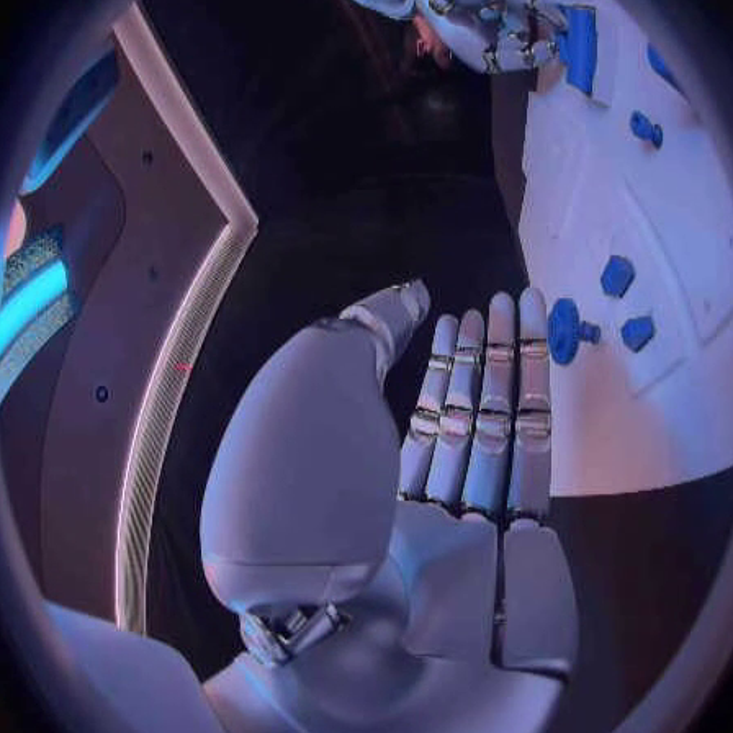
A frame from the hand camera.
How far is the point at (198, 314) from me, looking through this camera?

119.1 cm.

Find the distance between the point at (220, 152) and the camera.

113.4 cm.

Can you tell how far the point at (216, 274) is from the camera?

125.4 cm.

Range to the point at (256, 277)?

115.2 cm.

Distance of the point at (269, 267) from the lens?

110.7 cm.

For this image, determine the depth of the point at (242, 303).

113.5 cm.

